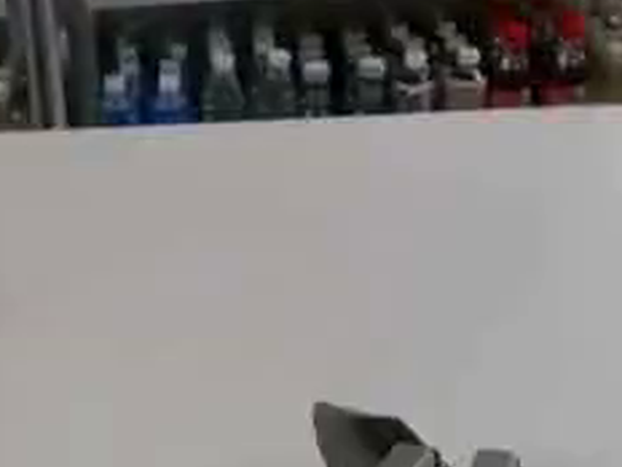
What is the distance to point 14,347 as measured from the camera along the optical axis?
386 millimetres

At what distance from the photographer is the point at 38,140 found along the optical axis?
1.934ft

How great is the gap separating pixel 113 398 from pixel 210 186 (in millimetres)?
199

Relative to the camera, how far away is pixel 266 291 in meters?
0.436

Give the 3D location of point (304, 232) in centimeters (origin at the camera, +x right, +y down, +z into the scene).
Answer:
(-0.6, 0.0, 48.9)

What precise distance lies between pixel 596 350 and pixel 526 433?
0.223 ft

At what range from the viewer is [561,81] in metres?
1.383

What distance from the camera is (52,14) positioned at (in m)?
1.171

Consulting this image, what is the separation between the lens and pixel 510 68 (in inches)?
53.86

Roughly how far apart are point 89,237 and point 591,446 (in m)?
0.265

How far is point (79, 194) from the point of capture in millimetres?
522

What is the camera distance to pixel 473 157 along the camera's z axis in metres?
0.576

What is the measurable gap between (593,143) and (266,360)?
300 mm

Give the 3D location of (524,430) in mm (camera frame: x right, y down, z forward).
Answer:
(77, 75, 357)

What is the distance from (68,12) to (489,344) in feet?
3.224

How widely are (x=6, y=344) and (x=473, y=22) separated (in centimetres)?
120.9

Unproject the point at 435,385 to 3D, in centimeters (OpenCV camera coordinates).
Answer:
(4.8, 6.2, 37.9)

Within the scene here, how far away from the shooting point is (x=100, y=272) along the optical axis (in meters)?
0.445
